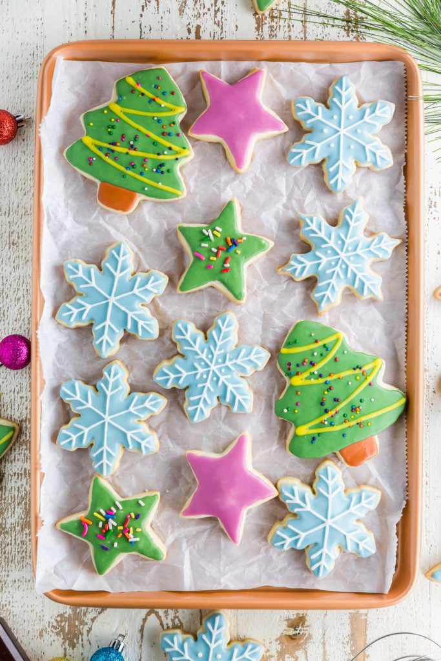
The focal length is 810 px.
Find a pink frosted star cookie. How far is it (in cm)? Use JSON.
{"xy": [226, 486], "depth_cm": 62.0}
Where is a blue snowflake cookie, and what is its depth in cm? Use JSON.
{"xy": [340, 257], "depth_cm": 62.8}
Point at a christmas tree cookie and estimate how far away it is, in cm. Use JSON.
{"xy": [333, 395], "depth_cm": 62.4}
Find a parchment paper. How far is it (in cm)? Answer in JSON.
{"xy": [254, 317], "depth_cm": 64.2}
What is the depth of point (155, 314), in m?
0.65
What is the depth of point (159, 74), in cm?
62.5
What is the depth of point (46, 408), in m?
0.64
